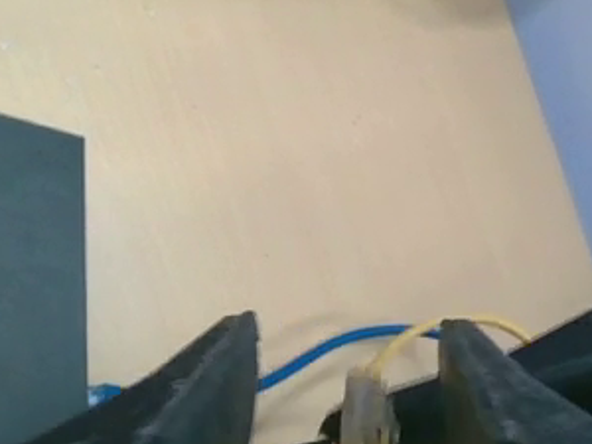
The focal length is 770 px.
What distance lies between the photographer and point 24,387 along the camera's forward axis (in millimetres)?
266

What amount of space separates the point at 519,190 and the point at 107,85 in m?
0.40

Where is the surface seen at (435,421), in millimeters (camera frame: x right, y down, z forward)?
(30, 43, 163)

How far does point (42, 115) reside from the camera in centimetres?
32.7

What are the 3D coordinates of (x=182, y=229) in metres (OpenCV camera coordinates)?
(-0.051, 0.004, 0.362)

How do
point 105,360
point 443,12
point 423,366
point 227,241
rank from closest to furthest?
point 105,360, point 227,241, point 423,366, point 443,12

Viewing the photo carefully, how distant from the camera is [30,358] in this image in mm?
270

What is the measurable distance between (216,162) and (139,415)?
0.30 meters

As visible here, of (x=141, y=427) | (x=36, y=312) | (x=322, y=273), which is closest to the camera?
(x=141, y=427)

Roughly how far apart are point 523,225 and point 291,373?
12.72 inches

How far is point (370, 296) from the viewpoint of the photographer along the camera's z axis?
1.479 feet

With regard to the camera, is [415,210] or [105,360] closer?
[105,360]

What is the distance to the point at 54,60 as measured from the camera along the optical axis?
13.34 inches

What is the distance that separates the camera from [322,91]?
473mm

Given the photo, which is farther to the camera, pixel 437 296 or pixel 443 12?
pixel 443 12

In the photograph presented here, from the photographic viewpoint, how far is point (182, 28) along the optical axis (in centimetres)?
40.0

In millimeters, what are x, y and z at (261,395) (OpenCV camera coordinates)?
(-16, 83, 370)

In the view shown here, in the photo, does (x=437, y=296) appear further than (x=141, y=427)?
Yes

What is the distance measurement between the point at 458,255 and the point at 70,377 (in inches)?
12.82

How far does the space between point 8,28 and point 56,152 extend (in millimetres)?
65

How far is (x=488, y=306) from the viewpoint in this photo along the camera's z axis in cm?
55.0

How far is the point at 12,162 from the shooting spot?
11.26 inches

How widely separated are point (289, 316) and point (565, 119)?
1.557 ft
